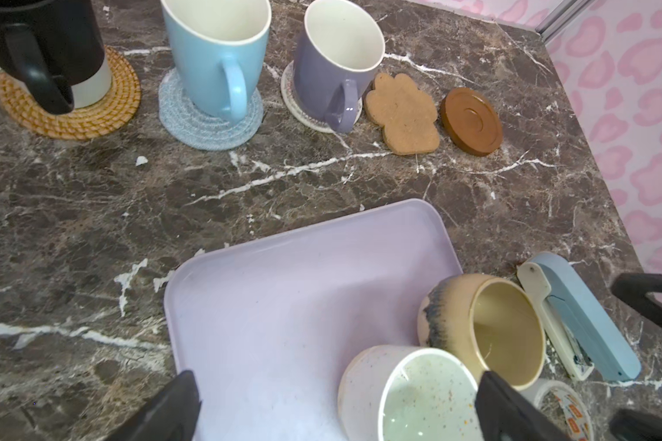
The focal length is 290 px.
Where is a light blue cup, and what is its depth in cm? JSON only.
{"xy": [217, 5], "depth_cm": 26.4}
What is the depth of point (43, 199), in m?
0.244
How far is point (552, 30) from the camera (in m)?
0.648
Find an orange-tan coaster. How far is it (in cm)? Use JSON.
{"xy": [92, 121], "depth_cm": 27.0}
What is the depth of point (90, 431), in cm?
21.2
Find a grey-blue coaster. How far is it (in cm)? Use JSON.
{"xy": [196, 128], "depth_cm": 30.1}
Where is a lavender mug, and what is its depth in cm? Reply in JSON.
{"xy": [341, 45], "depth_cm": 34.1}
